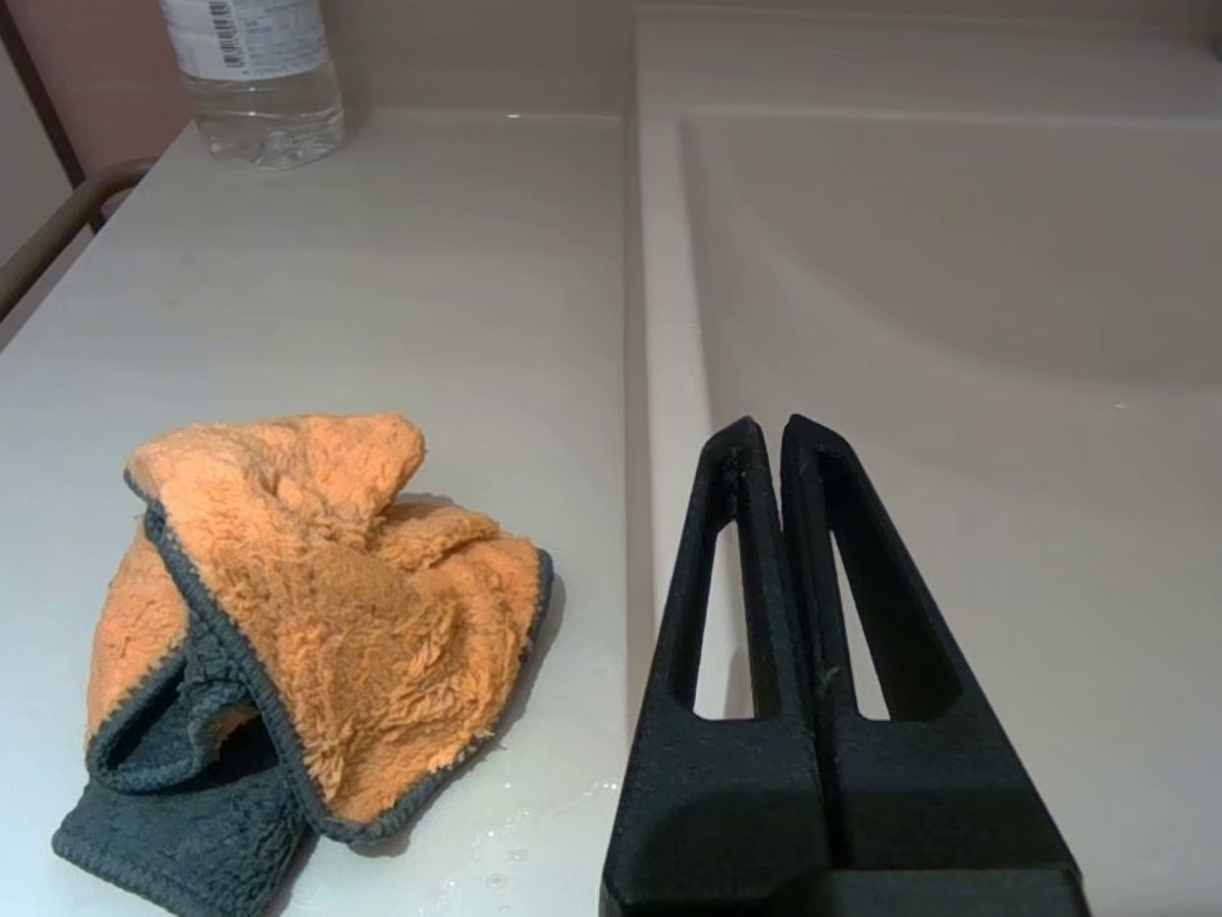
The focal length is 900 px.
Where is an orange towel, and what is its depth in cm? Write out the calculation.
Position in the image: (318, 615)
Edges: (93, 641), (500, 721)
Size in pixels = sqrt((500 - 93)^2 + (721 - 641)^2) = 415 px
Real size ≈ 8.7 cm
Distance from the camera = focal length * real size / size in pixels = 900 * 8.7 / 415 = 18.9 cm
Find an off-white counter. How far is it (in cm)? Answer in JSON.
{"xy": [388, 296], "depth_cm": 35.8}
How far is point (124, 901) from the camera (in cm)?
18.2
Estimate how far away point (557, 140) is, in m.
0.47
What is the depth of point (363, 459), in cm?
20.9
